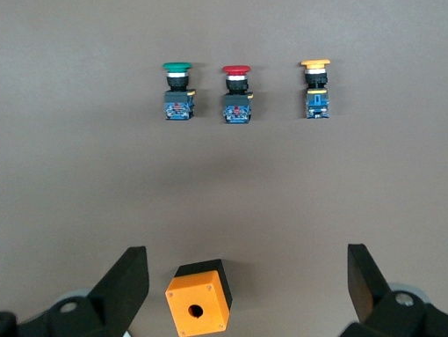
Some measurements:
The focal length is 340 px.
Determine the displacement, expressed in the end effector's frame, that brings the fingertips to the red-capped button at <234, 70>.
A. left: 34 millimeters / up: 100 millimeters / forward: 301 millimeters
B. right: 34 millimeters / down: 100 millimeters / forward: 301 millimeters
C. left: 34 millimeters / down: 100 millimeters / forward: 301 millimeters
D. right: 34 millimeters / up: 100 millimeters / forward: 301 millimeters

A

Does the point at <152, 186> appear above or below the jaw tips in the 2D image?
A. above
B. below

A

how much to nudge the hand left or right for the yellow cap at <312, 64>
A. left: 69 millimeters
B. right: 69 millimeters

B

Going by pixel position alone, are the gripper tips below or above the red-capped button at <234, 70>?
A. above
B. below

B

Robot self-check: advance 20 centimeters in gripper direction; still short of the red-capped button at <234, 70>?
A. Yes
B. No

A

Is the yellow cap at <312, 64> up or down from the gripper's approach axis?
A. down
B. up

B

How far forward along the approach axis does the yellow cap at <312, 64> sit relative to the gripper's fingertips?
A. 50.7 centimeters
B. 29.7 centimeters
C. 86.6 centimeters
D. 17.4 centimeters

B

